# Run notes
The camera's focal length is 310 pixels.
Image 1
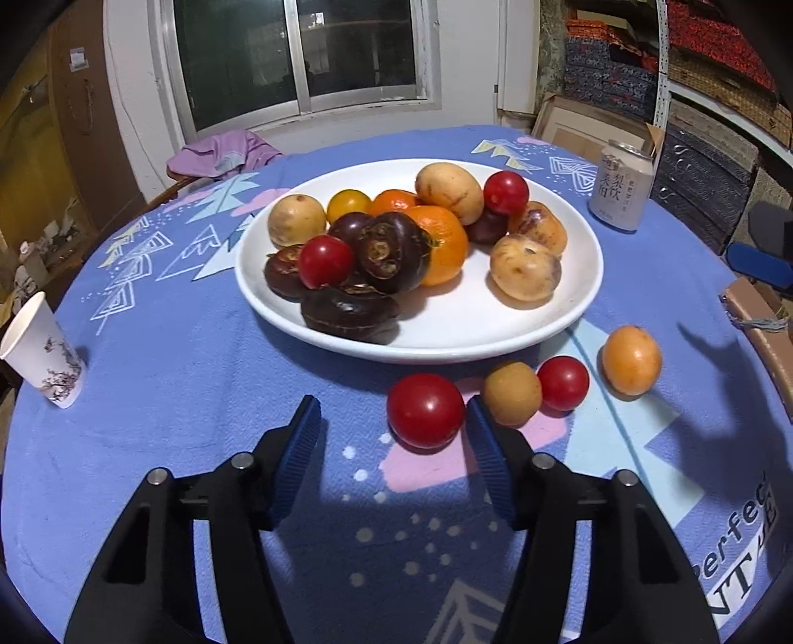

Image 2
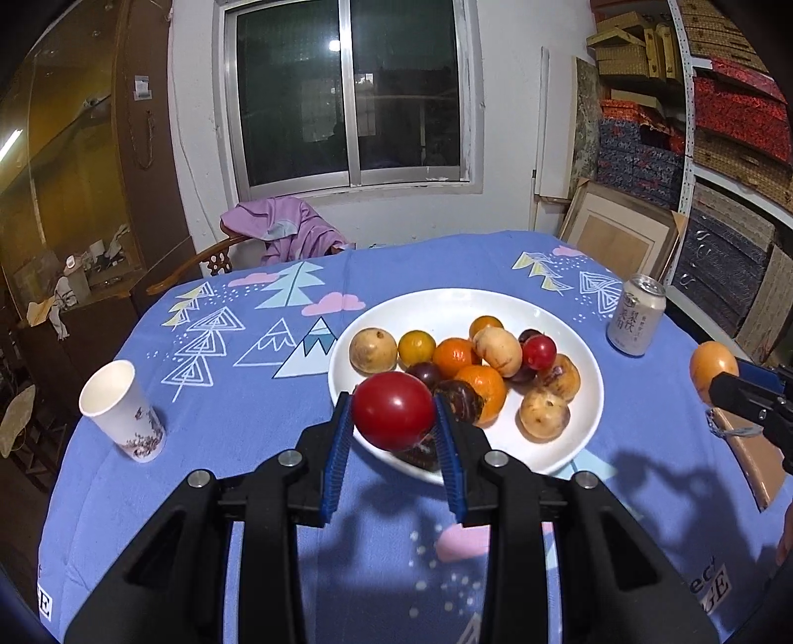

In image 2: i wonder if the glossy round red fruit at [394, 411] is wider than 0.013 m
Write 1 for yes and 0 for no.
1
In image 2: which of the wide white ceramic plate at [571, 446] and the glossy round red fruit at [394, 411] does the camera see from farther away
It's the wide white ceramic plate.
